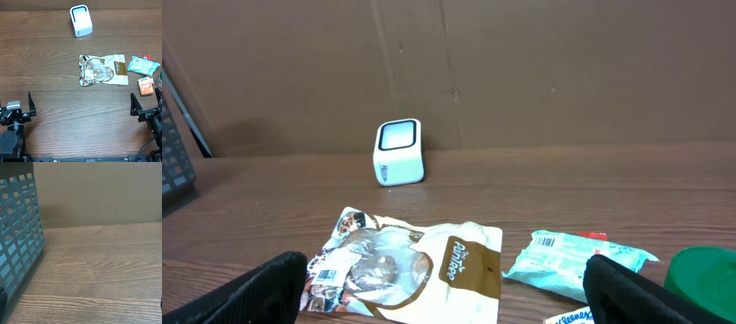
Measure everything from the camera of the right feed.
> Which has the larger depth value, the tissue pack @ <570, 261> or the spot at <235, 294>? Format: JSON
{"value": "tissue pack @ <570, 261>"}
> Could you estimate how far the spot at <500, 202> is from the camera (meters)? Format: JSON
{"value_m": 0.447}
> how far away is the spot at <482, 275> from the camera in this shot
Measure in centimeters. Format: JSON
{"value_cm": 31.1}
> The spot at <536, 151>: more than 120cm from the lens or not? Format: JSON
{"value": false}
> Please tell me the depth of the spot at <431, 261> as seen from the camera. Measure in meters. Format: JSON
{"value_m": 0.320}
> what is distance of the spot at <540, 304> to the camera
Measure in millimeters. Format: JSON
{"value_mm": 282}
